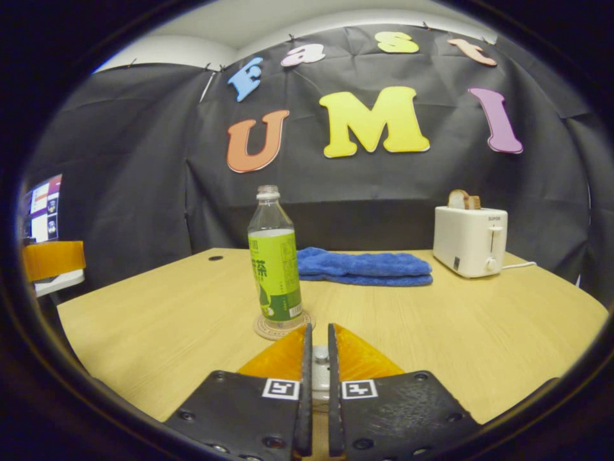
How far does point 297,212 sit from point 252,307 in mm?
458

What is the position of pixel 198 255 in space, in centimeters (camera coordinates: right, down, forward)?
(-46.9, 11.9, 78.4)

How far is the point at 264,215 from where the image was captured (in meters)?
0.254

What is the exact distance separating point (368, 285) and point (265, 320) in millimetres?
236

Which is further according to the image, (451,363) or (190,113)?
(190,113)

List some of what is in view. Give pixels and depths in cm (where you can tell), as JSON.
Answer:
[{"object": "round coaster", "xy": [284, 326], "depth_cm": 25.1}, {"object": "folded blue towel", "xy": [362, 267], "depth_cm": 42.4}, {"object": "clear water bottle", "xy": [275, 262]}, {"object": "teapot lid", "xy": [319, 354], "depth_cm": 9.4}, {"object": "white toaster", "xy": [469, 240], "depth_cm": 32.4}]

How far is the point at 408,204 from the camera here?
1.834ft

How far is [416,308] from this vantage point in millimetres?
277

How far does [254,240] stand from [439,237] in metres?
0.489

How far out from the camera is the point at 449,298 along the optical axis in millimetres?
278

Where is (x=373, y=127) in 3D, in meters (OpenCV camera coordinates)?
(0.215, -0.392, 0.574)

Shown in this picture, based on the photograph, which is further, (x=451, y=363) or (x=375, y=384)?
(x=451, y=363)

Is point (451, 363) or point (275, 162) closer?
point (451, 363)

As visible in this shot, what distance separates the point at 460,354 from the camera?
140 mm

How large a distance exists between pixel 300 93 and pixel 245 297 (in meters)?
0.866

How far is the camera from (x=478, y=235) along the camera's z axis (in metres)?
0.305

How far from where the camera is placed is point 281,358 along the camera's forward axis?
0.090 meters

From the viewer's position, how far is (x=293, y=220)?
2.410 feet
